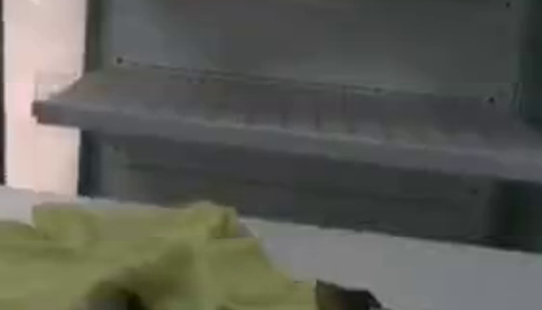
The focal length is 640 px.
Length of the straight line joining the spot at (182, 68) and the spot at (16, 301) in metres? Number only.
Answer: 1.08
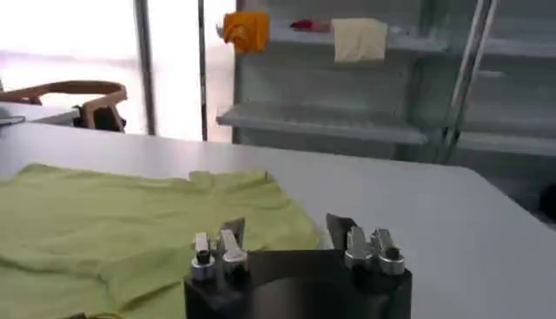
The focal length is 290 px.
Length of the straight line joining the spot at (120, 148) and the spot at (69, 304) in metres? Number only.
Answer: 0.47
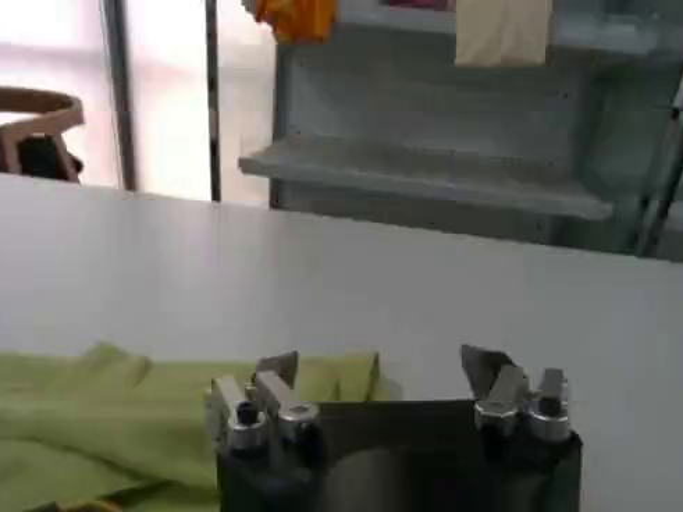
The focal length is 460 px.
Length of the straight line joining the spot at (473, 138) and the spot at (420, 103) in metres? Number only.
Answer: 0.19
